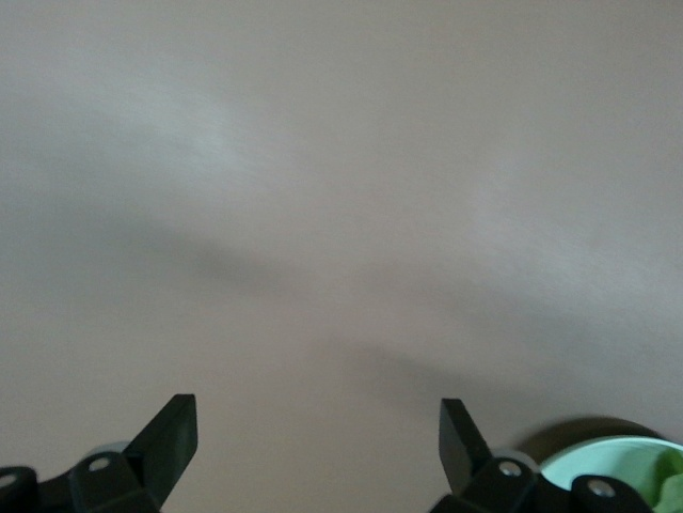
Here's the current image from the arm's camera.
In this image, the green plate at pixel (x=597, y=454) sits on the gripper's right.
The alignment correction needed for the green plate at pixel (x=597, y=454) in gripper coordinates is 0.206 m right and 0.102 m down.
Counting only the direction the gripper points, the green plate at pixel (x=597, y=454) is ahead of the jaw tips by 0.147 m.
